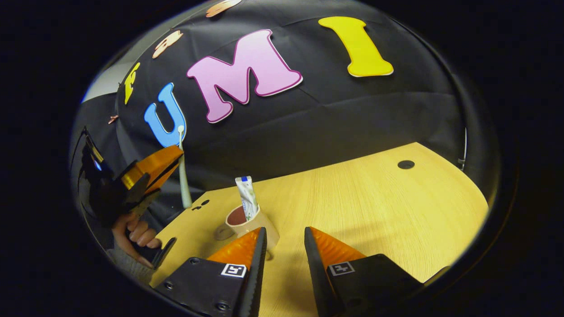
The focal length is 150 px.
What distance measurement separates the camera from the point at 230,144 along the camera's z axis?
0.513m

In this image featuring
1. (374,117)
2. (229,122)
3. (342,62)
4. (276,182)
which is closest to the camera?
(342,62)

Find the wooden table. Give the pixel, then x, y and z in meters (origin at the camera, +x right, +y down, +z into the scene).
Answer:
(376, 209), at (0.177, 0.107, 0.212)

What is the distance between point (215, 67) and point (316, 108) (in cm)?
37.3

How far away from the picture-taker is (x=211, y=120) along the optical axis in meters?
0.459

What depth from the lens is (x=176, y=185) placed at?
745 millimetres

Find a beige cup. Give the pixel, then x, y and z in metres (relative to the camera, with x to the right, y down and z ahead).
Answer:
(250,225), at (-0.052, 0.124, 0.209)

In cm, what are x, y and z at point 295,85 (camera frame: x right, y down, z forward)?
(3.9, -23.6, 36.1)

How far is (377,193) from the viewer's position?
0.250 metres

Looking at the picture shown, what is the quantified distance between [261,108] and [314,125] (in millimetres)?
172

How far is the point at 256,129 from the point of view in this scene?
458mm

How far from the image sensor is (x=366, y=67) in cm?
28.3

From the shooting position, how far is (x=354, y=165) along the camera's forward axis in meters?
0.411

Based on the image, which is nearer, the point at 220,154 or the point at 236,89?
the point at 236,89

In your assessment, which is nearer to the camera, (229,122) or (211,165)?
(229,122)

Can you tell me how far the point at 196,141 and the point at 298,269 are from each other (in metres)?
0.602

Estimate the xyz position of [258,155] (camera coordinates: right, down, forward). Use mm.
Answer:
(-85, -12, 522)

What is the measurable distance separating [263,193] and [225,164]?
0.757 ft

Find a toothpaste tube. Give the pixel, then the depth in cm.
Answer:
[247,196], 23.1 cm

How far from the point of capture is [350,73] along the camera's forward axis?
30.8 centimetres

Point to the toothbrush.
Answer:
(183, 178)
